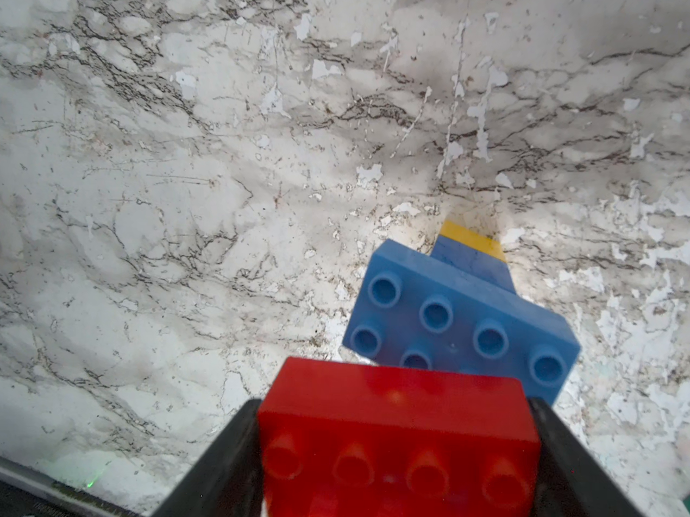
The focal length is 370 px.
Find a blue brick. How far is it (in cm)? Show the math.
Location: (433, 317)
Endpoints: (360, 291), (567, 376)
Span in the image = sqrt((567 - 360)**2 + (376 - 291)**2) = 224 px
Actual span ~ 6.2 cm
Distance = focal length * actual span / span in the image = 370 * 6.2 / 224 = 10.2 cm
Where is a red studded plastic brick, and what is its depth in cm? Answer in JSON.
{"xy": [397, 451], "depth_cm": 7.0}
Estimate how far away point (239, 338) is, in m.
0.241
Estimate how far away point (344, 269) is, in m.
0.217
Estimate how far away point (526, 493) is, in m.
0.066
